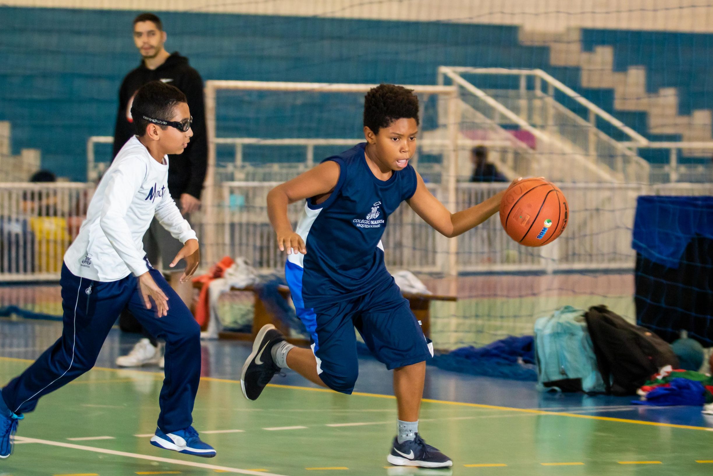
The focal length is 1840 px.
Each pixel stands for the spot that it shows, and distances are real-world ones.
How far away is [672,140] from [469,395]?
19655 mm

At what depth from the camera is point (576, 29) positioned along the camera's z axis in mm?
28991

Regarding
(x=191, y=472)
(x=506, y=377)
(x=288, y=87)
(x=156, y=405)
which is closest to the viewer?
(x=191, y=472)

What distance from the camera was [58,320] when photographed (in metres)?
16.9

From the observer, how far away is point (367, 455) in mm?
7555

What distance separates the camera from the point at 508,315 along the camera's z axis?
16.8m

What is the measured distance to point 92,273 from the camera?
6.99 meters

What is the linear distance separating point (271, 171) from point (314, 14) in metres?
4.04

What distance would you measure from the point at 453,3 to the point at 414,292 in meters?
13.8

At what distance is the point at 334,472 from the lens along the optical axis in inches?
272

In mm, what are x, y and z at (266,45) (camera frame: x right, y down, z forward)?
(-1398, -2990, 28631)

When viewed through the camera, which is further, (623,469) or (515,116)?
(515,116)

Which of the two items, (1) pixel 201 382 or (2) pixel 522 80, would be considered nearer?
(1) pixel 201 382

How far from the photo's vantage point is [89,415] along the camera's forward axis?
9010mm

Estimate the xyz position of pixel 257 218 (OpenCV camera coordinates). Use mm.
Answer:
(-1082, -209, 20022)

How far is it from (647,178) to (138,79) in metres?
14.6

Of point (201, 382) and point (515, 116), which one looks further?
point (515, 116)

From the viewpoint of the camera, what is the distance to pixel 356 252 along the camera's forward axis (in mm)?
7541

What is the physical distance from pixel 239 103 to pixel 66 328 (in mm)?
20383

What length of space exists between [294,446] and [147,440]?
651 mm

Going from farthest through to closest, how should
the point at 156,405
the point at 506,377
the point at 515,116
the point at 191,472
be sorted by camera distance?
the point at 515,116 > the point at 506,377 > the point at 156,405 > the point at 191,472

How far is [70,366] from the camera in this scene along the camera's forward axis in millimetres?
7045

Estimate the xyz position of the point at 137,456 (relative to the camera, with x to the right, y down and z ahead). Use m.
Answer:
(-0.88, 0.87, 7.38)
